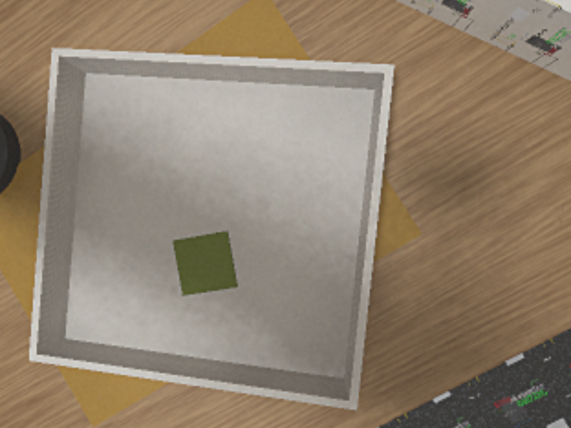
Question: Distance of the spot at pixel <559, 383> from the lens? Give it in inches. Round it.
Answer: 49

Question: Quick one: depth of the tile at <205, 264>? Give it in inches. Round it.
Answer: 15

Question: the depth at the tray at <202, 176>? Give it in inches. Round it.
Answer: 15

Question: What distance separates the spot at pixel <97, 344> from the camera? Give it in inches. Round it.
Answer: 15

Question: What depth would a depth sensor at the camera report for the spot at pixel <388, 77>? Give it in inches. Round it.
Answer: 13

